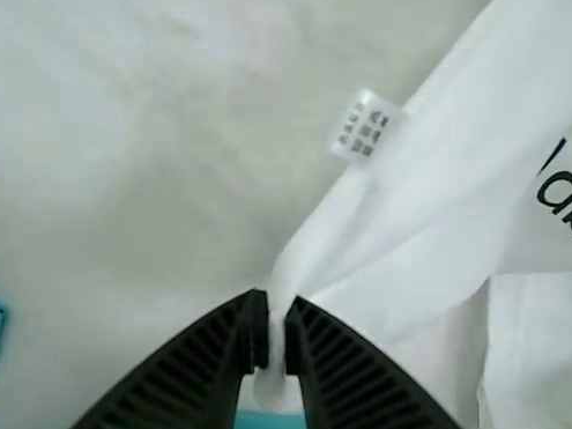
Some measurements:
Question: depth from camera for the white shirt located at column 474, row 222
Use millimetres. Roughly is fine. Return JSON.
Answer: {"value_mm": 166}

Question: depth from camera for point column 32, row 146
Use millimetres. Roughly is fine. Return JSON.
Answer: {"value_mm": 159}

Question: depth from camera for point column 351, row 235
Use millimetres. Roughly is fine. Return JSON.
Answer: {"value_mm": 154}

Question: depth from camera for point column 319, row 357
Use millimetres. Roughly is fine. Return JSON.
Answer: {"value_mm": 106}

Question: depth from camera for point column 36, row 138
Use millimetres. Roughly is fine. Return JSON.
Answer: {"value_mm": 159}

